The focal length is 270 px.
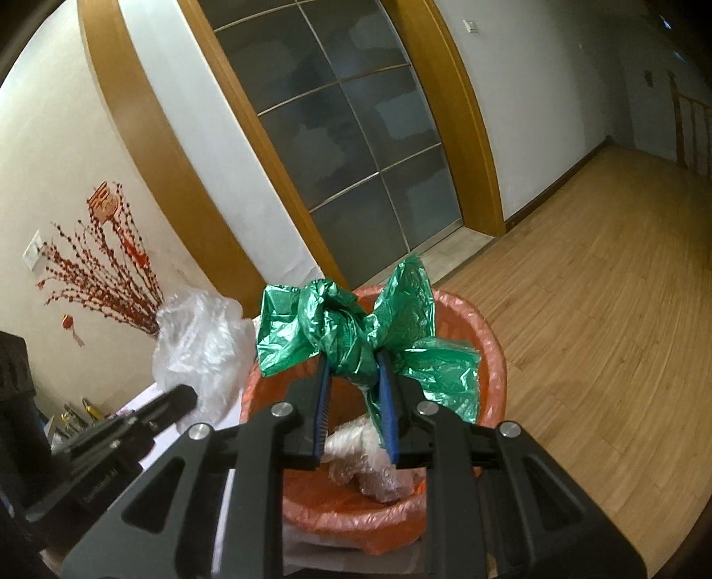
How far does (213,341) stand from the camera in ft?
0.44

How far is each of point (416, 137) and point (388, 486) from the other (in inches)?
58.72

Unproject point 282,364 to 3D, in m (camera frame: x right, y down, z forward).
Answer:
(-0.034, 0.035, 0.125)

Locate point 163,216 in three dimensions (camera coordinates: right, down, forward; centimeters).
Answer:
(-62.4, -24.3, 71.0)

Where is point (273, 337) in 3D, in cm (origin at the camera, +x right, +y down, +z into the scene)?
(-4.0, 2.3, 13.1)

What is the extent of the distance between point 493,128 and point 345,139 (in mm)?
786

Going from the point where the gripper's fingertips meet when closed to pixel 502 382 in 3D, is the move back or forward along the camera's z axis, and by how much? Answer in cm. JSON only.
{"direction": "forward", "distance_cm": 5.7}

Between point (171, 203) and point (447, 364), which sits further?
point (171, 203)

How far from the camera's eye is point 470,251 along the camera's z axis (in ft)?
4.70

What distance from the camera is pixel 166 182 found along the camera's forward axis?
2.171ft

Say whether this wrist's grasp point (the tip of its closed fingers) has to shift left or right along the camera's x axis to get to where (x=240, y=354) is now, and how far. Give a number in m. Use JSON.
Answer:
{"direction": "left", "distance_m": 0.063}

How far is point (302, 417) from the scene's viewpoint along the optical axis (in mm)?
78

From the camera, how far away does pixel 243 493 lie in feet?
0.15

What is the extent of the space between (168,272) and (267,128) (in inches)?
28.17

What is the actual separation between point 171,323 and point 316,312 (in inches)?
3.70

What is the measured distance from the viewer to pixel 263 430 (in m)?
0.07

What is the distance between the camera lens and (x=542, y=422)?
65.0 centimetres

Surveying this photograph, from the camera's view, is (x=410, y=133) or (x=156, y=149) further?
(x=410, y=133)

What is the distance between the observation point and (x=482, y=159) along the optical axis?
1.16 meters

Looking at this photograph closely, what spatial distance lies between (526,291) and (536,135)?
1.09 m

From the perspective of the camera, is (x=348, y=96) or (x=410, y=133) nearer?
(x=348, y=96)

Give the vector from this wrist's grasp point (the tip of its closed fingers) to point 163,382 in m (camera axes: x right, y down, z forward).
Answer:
(-0.118, 0.020, 0.001)

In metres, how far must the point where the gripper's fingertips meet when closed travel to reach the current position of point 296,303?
0.04

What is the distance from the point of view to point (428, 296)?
0.454ft

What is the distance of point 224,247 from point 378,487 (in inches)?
32.41

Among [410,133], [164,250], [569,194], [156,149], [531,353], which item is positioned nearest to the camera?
[156,149]

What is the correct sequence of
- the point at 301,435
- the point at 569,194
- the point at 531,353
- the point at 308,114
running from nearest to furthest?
the point at 301,435 → the point at 531,353 → the point at 308,114 → the point at 569,194
